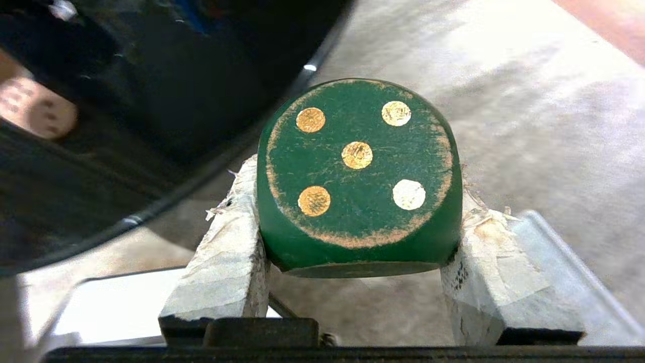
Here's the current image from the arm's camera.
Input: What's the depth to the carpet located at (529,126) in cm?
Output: Approx. 71.6 cm
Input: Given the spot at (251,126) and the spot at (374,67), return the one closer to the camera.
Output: The spot at (251,126)
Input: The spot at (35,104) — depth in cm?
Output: Approx. 33.6 cm
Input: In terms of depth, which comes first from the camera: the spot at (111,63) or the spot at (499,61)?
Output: The spot at (111,63)
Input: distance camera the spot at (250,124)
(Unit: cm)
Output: Approx. 32.6 cm
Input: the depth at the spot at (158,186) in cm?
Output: Approx. 32.0 cm
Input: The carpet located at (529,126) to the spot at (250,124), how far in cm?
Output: Approx. 66.4 cm
